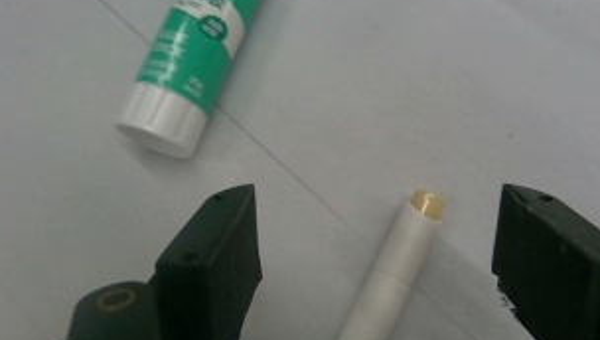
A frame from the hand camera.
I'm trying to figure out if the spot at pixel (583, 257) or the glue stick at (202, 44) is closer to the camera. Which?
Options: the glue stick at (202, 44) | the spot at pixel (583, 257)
the spot at pixel (583, 257)

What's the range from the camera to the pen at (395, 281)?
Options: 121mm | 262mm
121mm

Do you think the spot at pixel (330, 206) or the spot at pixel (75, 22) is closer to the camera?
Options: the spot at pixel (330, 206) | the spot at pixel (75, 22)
the spot at pixel (330, 206)

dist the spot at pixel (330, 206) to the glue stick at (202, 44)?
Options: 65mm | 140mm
65mm

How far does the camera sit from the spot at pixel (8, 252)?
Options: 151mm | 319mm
151mm

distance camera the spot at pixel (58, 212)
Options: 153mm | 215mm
153mm

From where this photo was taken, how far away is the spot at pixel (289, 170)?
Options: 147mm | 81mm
147mm

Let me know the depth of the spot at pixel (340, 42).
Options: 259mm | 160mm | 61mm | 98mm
160mm

